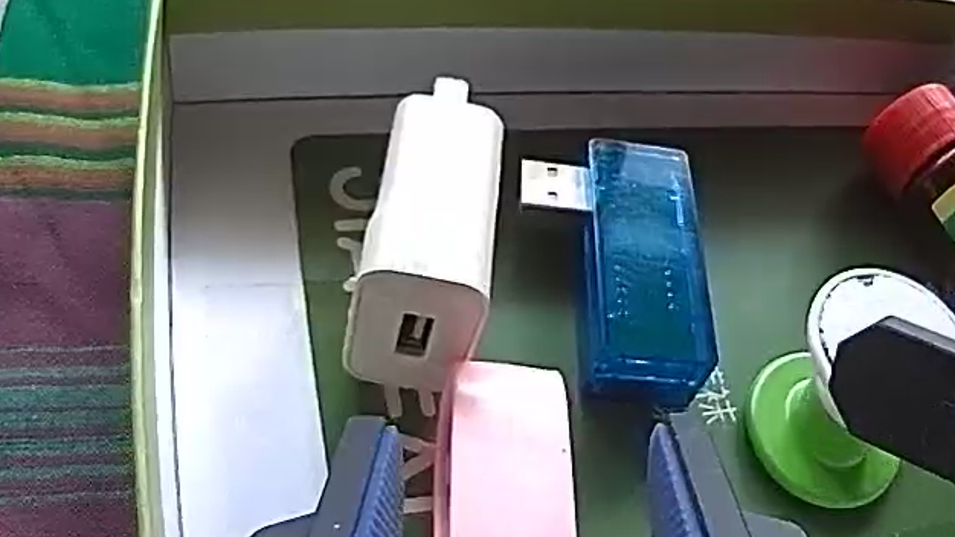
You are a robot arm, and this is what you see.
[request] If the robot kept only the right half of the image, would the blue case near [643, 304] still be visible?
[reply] yes
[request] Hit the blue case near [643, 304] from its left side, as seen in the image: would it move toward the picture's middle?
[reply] no
